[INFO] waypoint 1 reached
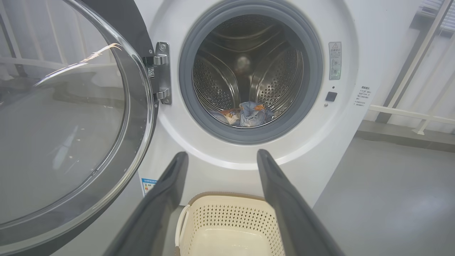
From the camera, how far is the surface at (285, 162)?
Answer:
47.1 cm.
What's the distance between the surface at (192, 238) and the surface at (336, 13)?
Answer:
63.7 cm.
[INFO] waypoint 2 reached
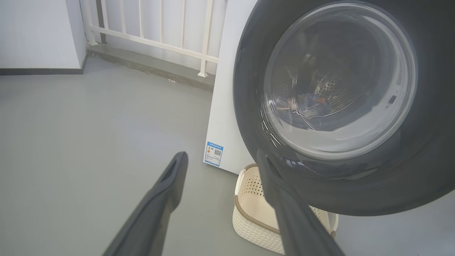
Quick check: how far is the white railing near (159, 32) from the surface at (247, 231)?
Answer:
130.0 cm.
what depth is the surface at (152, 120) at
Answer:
89.7 cm.
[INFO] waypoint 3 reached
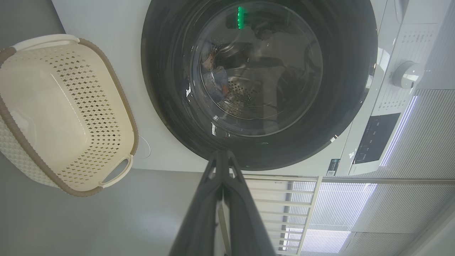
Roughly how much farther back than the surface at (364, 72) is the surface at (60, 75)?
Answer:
6.8 cm.
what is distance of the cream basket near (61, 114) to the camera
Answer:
40.2 cm.
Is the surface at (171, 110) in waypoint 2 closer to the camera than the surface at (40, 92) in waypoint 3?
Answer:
No.
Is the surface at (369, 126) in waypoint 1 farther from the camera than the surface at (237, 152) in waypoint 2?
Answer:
Yes.
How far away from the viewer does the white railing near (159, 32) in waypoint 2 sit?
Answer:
119.8 cm.
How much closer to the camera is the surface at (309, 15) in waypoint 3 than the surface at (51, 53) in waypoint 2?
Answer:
71.4 cm.
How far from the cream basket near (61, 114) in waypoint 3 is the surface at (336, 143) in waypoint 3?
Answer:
67.7 cm.
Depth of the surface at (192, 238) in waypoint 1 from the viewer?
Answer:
48.4 cm.
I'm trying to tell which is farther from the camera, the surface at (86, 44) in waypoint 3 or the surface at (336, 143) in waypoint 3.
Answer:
The surface at (336, 143) in waypoint 3.
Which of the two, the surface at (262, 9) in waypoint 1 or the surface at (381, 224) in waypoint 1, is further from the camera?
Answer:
The surface at (381, 224) in waypoint 1.
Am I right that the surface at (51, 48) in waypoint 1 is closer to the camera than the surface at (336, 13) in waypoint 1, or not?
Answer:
Yes.
